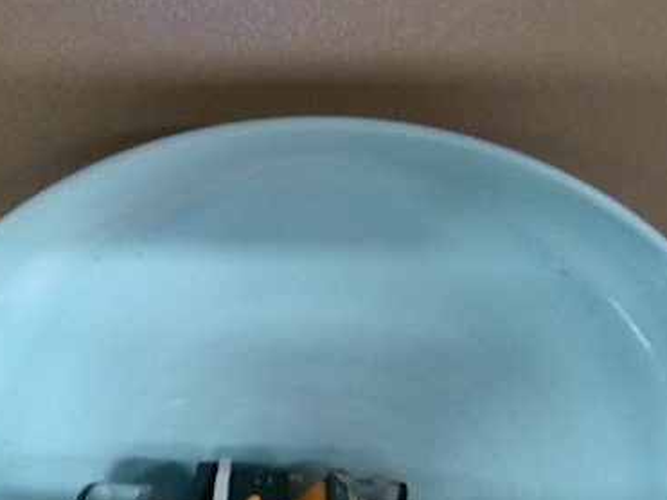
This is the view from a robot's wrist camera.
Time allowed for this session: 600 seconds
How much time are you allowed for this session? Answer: 600 seconds
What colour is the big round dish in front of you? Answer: Pale blue-green
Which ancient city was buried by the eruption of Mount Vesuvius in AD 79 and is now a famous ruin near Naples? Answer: The city was Pompeii.
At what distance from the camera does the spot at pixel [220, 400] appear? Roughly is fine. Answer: The spot at pixel [220, 400] sits about 14 cm away.
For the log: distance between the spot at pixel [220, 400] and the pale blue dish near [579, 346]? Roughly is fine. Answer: Looks like 7 cm.
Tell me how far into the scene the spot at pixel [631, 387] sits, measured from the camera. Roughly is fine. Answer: I'd say 14 cm.
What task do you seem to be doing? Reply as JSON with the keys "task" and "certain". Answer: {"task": "possibly picking up or placing something at a dish", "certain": false}
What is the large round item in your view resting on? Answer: A brown surface
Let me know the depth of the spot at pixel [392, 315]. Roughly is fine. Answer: That's 14 cm.
